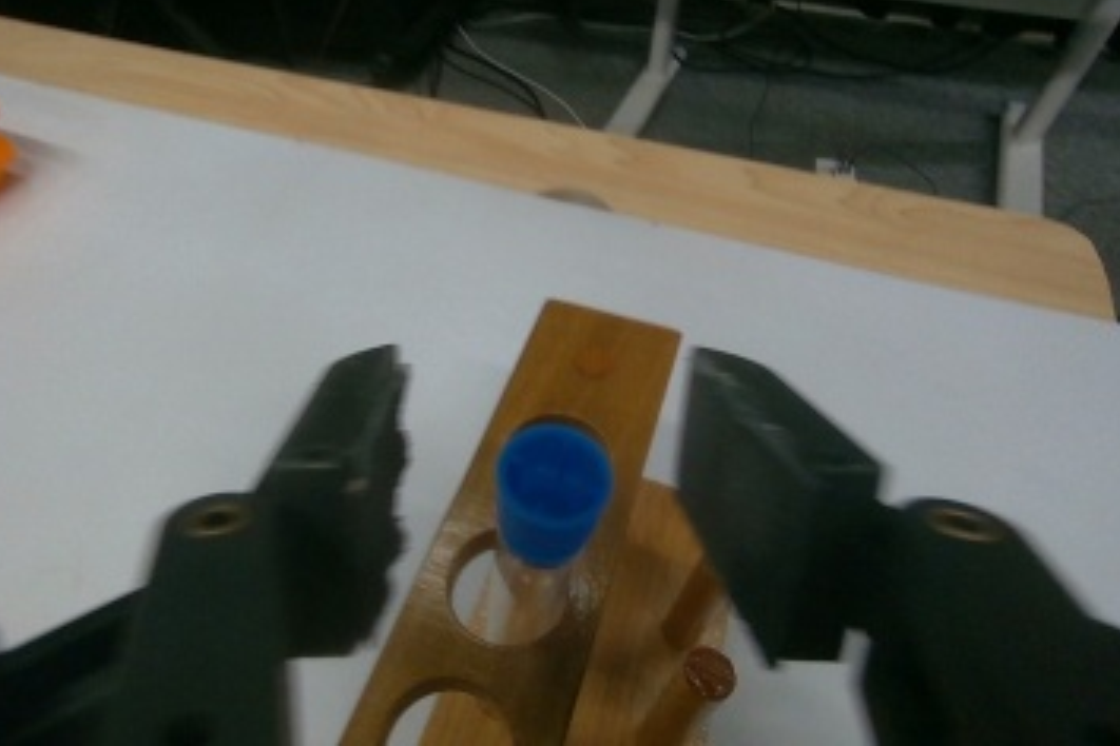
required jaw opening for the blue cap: 1.5 centimeters
